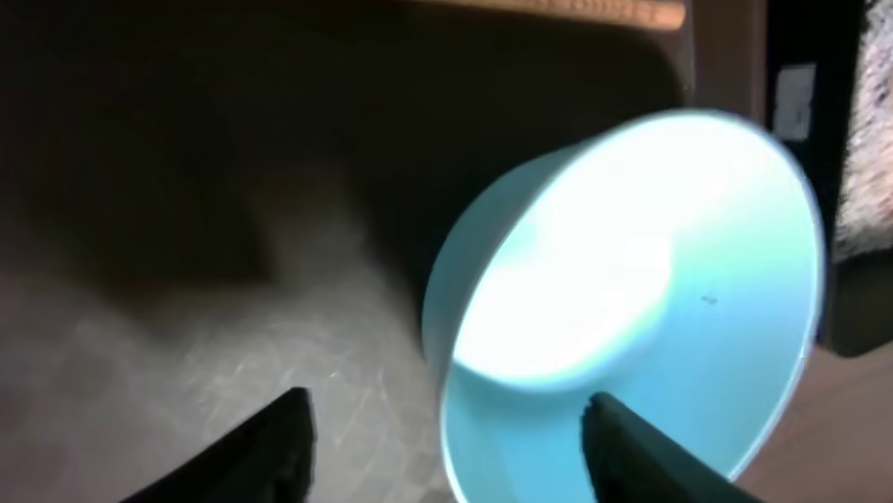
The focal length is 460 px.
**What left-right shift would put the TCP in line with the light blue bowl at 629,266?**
0.061 m to the right.

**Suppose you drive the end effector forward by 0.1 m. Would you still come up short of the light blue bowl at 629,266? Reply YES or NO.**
NO.

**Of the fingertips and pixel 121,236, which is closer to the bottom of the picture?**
The fingertips.

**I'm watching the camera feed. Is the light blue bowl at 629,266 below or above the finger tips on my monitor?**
Above.

